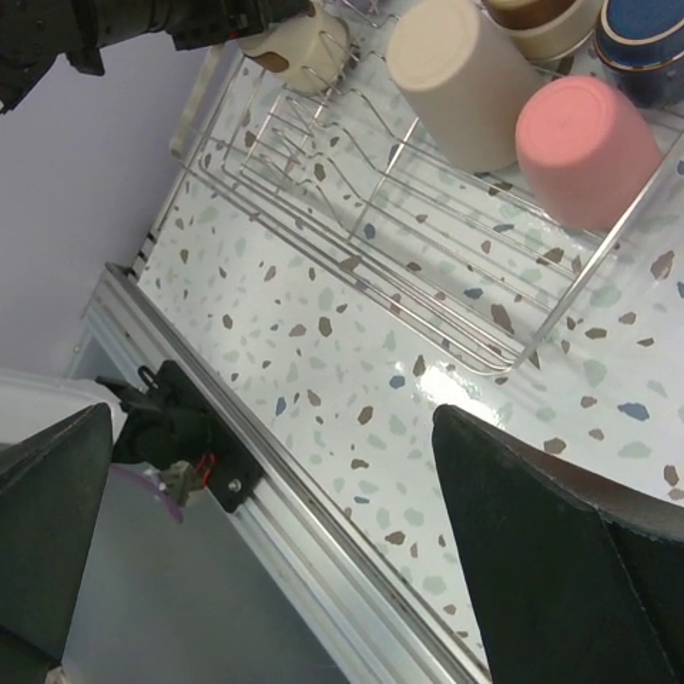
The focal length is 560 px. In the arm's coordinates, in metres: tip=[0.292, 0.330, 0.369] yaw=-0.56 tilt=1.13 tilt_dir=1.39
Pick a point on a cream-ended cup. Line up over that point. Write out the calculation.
Cream-ended cup: pixel (462, 77)
Where the gripper would land: (567, 418)
Error right in the image ≈ -0.012 m
Error up in the image ≈ 0.201 m
Image right, in the arm's axes = (cos(yaw), sin(yaw)) = (cos(-0.56), sin(-0.56)) = (0.847, -0.531)
Image up, in the arm's axes = (-sin(yaw), cos(yaw)) = (0.531, 0.847)
Move = error right × image right + error up × image up = -0.012 × (0.847, -0.531) + 0.201 × (0.531, 0.847) = (0.097, 0.177) m
New position = tip + move = (0.292, 0.330) + (0.097, 0.177) = (0.389, 0.507) m
Distance to move = √(0.097² + 0.177²) = 0.202 m
Lined up before the move (within 0.02 m)? 0.202 ≥ 0.02, so no
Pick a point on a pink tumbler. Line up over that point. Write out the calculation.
Pink tumbler: pixel (589, 156)
Where the gripper would land: (567, 418)
Error right in the image ≈ 0.048 m
Error up in the image ≈ 0.142 m
Image right, in the arm's axes = (cos(yaw), sin(yaw)) = (cos(-0.56), sin(-0.56)) = (0.847, -0.531)
Image up, in the arm's axes = (-sin(yaw), cos(yaw)) = (0.531, 0.847)
Move = error right × image right + error up × image up = 0.048 × (0.847, -0.531) + 0.142 × (0.531, 0.847) = (0.116, 0.095) m
New position = tip + move = (0.292, 0.330) + (0.116, 0.095) = (0.408, 0.425) m
Distance to move = √(0.116² + 0.095²) = 0.150 m
Lined up before the move (within 0.02 m)? 0.150 ≥ 0.02, so no
